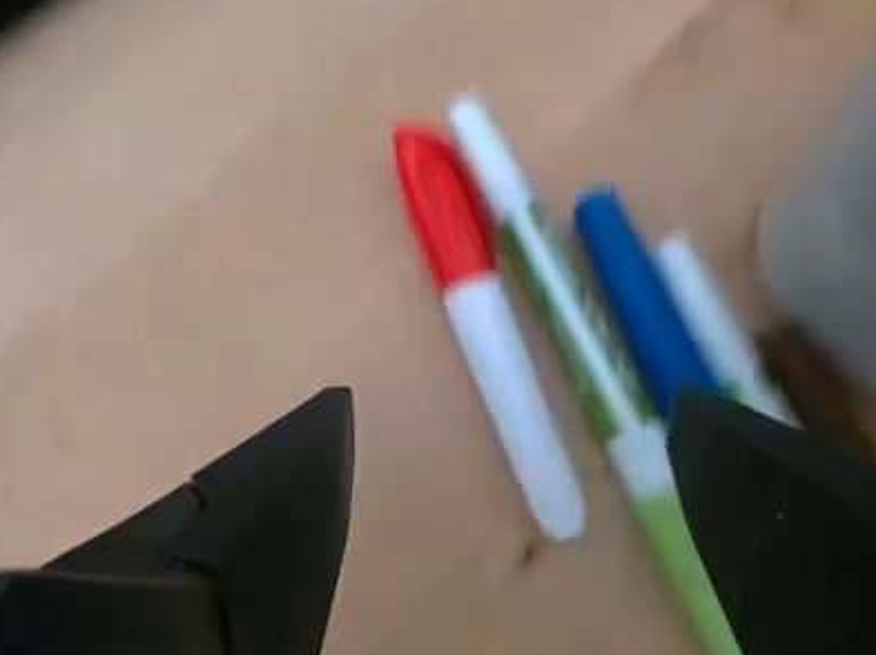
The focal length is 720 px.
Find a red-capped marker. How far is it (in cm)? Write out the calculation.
Location: (440, 190)
Endpoints: (417, 125), (558, 538)
Span in the image = sqrt((558 - 417)**2 + (538 - 125)**2) = 436 px
True span ~ 8.8 cm
Depth = focal length * true span / span in the image = 720 * 8.8 / 436 = 14.5 cm
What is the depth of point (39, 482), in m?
0.140
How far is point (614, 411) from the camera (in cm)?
13.8
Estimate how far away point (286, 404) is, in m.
0.144
